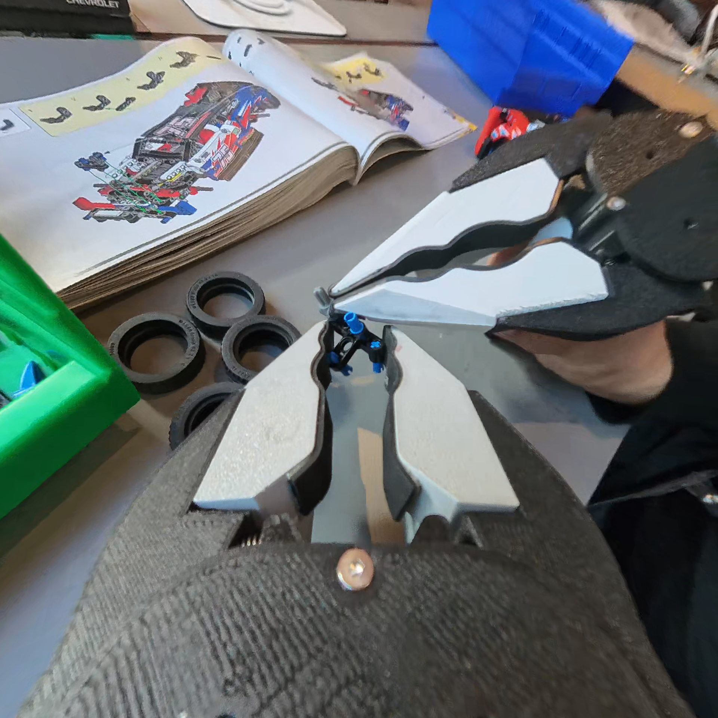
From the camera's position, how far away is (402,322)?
0.419ft

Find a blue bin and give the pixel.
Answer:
(524, 50)

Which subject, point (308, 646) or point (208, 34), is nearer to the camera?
point (308, 646)

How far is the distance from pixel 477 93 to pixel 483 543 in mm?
653

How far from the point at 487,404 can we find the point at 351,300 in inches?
2.60

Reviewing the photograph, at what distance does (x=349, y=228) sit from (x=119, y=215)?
156 millimetres

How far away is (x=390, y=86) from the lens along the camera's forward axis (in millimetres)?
413

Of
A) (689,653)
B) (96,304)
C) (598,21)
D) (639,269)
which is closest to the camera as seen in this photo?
(639,269)

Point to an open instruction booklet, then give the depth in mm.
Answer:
(175, 155), 214 mm

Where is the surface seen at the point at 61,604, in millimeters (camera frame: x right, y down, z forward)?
(-110, 91, 112)

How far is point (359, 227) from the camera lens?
0.846ft

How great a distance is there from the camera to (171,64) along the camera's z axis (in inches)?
9.94

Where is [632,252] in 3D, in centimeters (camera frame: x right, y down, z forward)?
(9.9, -3.8, 10.8)

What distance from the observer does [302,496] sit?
0.071 m

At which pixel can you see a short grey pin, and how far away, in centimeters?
[321, 297], 13.1 centimeters

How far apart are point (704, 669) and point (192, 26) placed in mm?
752

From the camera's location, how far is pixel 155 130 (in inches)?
8.88

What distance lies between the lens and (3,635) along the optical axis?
0.105m

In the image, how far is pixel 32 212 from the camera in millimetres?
173

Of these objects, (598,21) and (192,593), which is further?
(598,21)
